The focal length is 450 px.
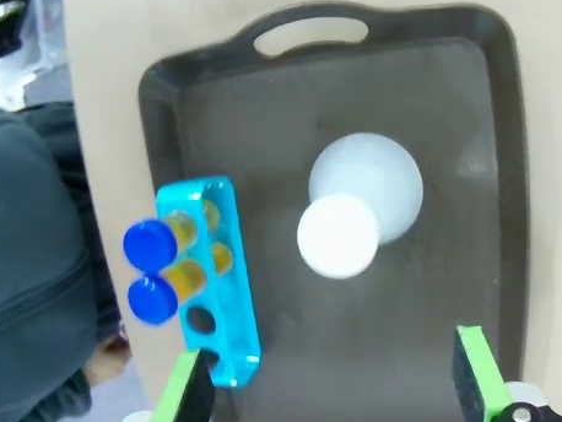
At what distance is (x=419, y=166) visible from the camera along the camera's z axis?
12.59 inches

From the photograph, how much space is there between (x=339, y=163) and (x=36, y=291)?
326mm

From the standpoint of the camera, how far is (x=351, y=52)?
0.31 meters

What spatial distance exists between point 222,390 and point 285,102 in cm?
27.5

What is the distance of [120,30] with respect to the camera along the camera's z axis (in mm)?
365

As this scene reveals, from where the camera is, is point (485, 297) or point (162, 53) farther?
point (162, 53)

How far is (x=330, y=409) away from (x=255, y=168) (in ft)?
0.77

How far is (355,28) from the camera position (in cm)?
30.5

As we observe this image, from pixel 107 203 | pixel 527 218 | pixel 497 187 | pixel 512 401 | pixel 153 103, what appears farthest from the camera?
pixel 107 203

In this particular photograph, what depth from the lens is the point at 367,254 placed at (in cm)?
20.1

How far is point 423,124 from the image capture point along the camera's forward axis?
12.27 inches

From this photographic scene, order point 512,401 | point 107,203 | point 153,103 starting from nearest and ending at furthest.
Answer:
1. point 512,401
2. point 153,103
3. point 107,203

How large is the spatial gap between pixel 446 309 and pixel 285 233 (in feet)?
0.48

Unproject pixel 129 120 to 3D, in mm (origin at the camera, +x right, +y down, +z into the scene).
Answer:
(-137, -82, 382)

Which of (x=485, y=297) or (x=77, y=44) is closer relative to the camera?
(x=485, y=297)

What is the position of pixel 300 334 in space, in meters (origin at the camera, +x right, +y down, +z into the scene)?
(0.017, 0.108, 0.380)

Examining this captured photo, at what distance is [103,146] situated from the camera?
397 mm

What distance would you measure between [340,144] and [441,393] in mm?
237

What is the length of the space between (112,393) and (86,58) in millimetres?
1774

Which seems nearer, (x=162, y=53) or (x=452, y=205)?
(x=452, y=205)

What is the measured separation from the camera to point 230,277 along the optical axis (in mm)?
349

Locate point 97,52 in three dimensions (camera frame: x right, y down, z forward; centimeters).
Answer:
(-17.2, -15.0, 37.7)

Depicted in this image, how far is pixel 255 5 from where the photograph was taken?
32.8 cm
